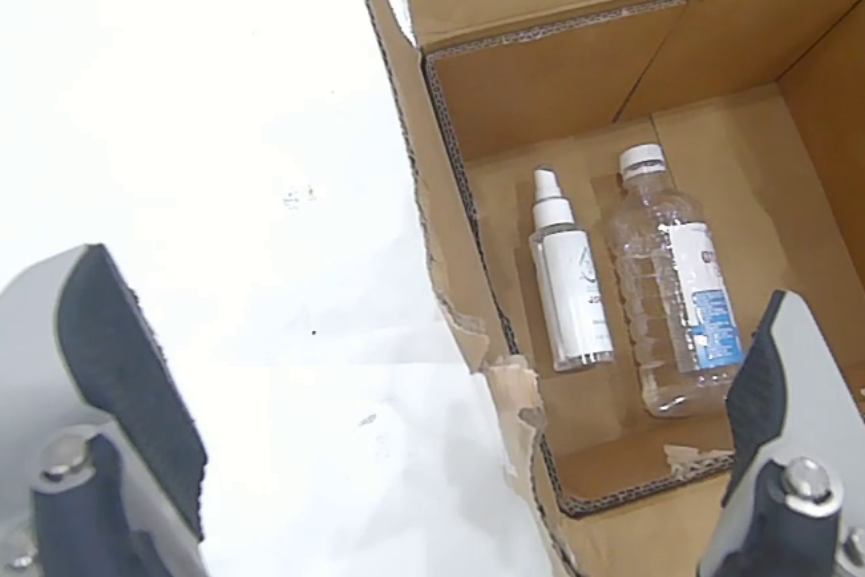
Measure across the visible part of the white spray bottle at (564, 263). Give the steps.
Real span ≈ 13.7 cm
Edge pixels: (545, 169), (586, 365)
Span in the image = √((586 - 545)² + (365 - 169)²) = 200 px
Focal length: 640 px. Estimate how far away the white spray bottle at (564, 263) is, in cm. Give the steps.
Distance = focal length × real span / span in the image = 640 × 13.7 / 200 = 43.8 cm
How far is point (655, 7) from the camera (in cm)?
33.8
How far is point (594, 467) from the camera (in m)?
0.36
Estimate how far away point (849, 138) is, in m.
0.44
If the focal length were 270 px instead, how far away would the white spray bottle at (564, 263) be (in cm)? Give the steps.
Distance = focal length × real span / span in the image = 270 × 13.7 / 200 = 18.5 cm
